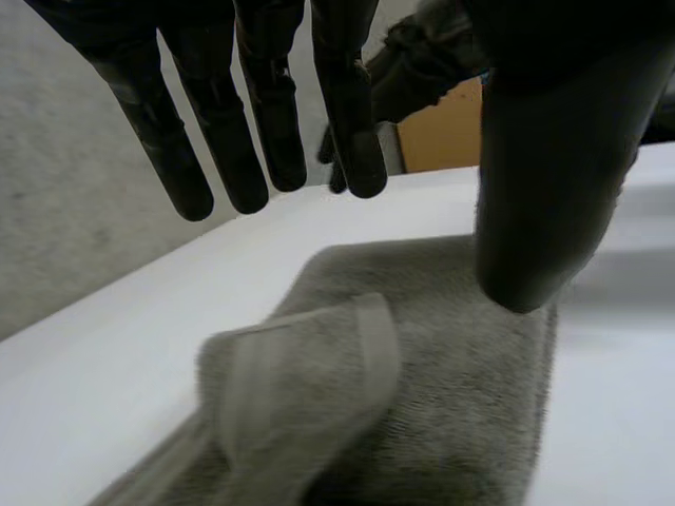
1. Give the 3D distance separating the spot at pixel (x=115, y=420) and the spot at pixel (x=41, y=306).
14.7 inches
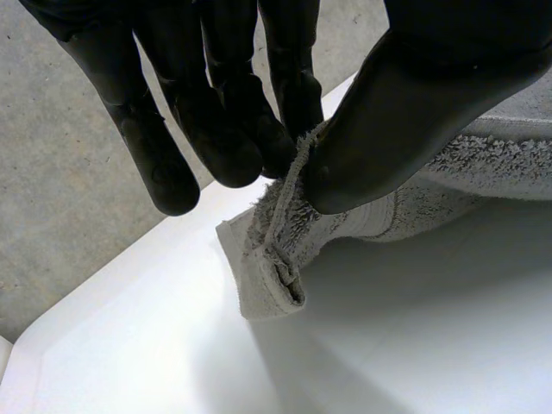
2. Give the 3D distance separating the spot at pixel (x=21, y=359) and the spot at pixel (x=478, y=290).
23.6 inches
